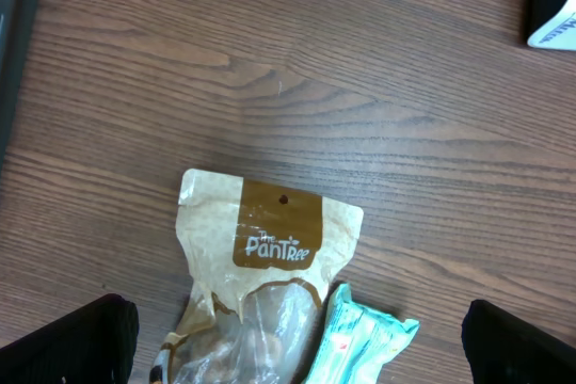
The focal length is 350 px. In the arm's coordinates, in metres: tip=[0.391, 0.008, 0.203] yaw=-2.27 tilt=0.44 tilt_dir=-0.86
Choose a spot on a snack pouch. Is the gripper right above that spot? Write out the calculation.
Snack pouch: pixel (268, 235)
Spot straight below the gripper: (279, 235)
Gap right in the image ≈ -0.008 m
Gap up in the image ≈ 0.000 m
Image right, in the arm's axes = (cos(yaw), sin(yaw)) = (cos(-2.27), sin(-2.27)) = (-0.644, -0.765)
Image up, in the arm's axes = (-sin(yaw), cos(yaw)) = (0.765, -0.644)
Move = gap right × image right + gap up × image up = -0.008 × (-0.644, -0.765) + 0.000 × (0.765, -0.644) = (0.005, 0.006) m
Target = tip + move = (0.391, 0.008) + (0.005, 0.006) = (0.396, 0.014) m
Distance to move = √(0.005² + 0.006²) = 0.008 m
Lined up (within 0.02 m)? 0.008 < 0.02, so yes
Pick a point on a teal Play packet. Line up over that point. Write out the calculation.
Teal Play packet: pixel (367, 336)
Spot straight below the gripper: (279, 235)
Gap right in the image ≈ 0.072 m
Gap up in the image ≈ -0.084 m
Image right, in the arm's axes = (cos(yaw), sin(yaw)) = (cos(-2.27), sin(-2.27)) = (-0.644, -0.765)
Image up, in the arm's axes = (-sin(yaw), cos(yaw)) = (0.765, -0.644)
Move = gap right × image right + gap up × image up = 0.072 × (-0.644, -0.765) + (-0.084) × (0.765, -0.644) = (-0.111, -0.001) m
Target = tip + move = (0.391, 0.008) + (-0.111, -0.001) = (0.280, 0.007) m
Distance to move = √((-0.111)² + (-0.001)²) = 0.111 m
Lined up already (within 0.02 m)? 0.111 ≥ 0.02, so no
